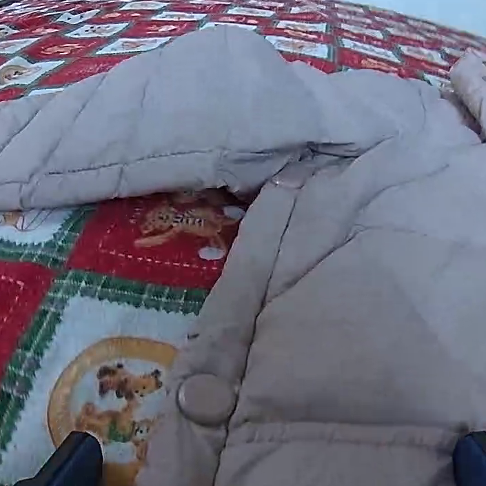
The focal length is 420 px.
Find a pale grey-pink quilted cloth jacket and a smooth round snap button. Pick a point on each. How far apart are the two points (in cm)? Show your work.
Pale grey-pink quilted cloth jacket: at (409, 321), depth: about 13.9 cm
Smooth round snap button: at (205, 398), depth: about 11.0 cm
Gap in the image plane: about 6.8 cm
Depth gap = 13.9 - 11.0 = 2.9 cm
Distance = sqrt(gap in the image plane^2 + depth gap^2) = sqrt(6.8^2 + 2.9^2) = 7.4 cm
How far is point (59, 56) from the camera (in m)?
0.354
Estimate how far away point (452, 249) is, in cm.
17.1
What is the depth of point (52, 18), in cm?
50.5
